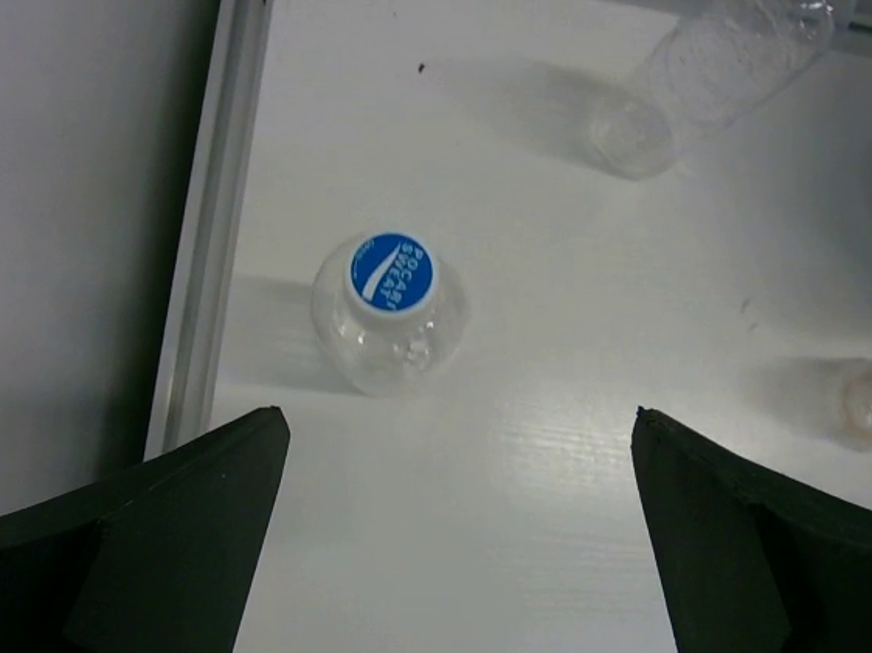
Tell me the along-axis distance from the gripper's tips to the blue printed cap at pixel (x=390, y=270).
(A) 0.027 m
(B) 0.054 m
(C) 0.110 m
B
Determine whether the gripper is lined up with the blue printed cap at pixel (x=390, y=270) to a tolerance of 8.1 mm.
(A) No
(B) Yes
A
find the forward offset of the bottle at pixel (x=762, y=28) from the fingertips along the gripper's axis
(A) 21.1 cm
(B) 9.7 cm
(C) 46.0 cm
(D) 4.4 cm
A
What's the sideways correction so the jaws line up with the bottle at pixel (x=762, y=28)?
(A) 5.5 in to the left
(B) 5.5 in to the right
B
